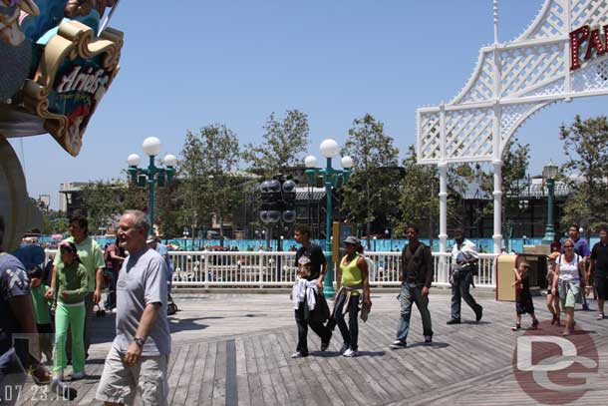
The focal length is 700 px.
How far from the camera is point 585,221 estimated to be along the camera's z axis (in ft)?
121

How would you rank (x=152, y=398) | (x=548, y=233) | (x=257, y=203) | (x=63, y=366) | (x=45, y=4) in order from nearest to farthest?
1. (x=152, y=398)
2. (x=63, y=366)
3. (x=45, y=4)
4. (x=548, y=233)
5. (x=257, y=203)

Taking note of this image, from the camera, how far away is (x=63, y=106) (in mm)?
10000

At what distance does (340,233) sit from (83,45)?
832 centimetres

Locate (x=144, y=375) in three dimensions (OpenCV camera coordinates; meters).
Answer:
(-1.07, 1.15, 4.71)

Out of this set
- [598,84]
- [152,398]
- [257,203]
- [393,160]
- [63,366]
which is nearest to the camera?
[152,398]

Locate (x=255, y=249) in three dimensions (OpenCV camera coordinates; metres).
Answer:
(-2.54, 2.46, 37.06)

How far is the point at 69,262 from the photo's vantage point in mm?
7680

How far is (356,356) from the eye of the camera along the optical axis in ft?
30.6

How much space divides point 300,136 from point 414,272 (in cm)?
2817

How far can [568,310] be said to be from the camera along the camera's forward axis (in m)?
11.1

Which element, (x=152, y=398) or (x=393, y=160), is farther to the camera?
(x=393, y=160)

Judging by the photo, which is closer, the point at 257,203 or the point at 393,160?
the point at 393,160

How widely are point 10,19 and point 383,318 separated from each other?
858 cm

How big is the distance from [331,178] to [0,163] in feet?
29.7

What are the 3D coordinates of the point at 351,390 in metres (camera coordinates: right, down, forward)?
(0.50, 1.99, 7.48)

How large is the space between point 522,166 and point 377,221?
13163 millimetres

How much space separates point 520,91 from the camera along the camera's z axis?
17797 millimetres

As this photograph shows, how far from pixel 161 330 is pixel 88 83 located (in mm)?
6177

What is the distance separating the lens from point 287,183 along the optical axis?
779 inches

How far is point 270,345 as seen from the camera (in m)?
10.2

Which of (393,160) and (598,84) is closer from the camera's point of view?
(598,84)

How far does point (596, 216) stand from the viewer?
35.1 m
